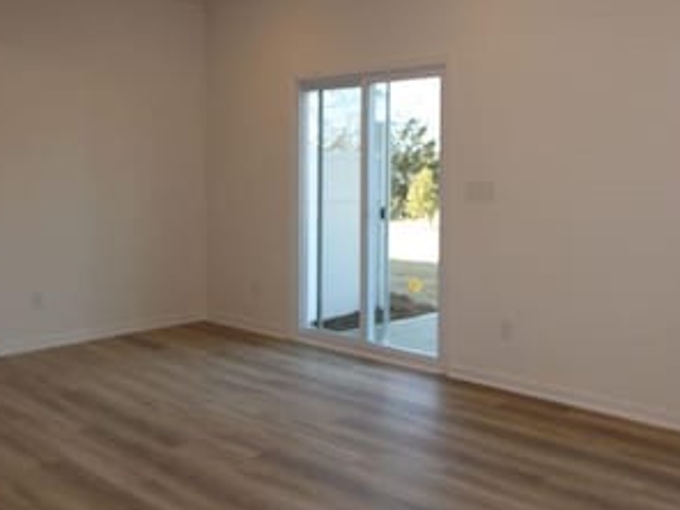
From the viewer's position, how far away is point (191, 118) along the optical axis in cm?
672

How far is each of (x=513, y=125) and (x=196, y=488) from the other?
8.88 ft

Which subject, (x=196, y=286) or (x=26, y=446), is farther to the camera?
(x=196, y=286)

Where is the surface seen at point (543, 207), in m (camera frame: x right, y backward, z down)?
(1.23, -4.34, -0.29)

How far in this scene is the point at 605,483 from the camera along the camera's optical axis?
127 inches

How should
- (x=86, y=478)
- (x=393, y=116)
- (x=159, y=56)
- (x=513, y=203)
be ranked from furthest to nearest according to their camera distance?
(x=159, y=56) > (x=393, y=116) > (x=513, y=203) > (x=86, y=478)

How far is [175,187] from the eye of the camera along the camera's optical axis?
6688 millimetres

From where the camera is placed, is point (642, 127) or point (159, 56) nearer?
point (642, 127)

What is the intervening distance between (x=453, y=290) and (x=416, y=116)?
1.28 meters

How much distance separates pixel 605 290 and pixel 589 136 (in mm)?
882

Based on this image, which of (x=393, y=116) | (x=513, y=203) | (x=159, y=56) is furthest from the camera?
(x=159, y=56)

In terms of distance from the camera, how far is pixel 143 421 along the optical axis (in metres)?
4.25

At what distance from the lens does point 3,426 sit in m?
4.22

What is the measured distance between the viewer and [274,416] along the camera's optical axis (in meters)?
4.25

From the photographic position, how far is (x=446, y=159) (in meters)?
4.87

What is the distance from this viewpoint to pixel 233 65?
6468mm

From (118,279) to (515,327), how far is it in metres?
3.48

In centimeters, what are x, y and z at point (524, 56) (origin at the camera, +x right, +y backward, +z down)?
(113, -437, -122)

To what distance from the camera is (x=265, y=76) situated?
6186 millimetres

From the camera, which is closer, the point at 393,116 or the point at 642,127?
the point at 642,127

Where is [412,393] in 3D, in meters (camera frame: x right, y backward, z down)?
(0.46, -4.62, 0.85)

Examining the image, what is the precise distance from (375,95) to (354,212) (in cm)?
96

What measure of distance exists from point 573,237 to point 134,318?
3.92 m
